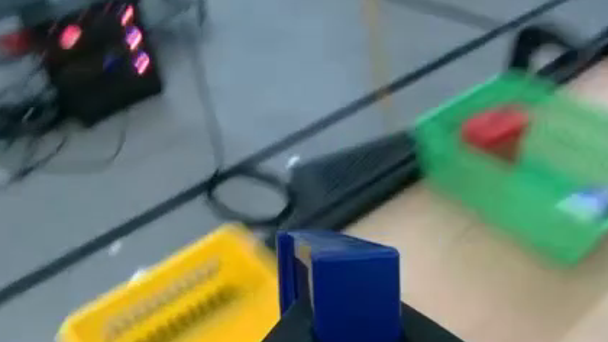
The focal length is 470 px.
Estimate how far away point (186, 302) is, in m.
0.287
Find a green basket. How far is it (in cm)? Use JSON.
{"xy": [591, 149], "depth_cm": 35.6}
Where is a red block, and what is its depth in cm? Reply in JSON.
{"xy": [494, 128], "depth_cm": 33.7}
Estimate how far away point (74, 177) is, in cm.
186.5
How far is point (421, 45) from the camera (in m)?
2.434
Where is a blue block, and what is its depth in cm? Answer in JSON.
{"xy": [339, 270], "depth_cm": 8.3}
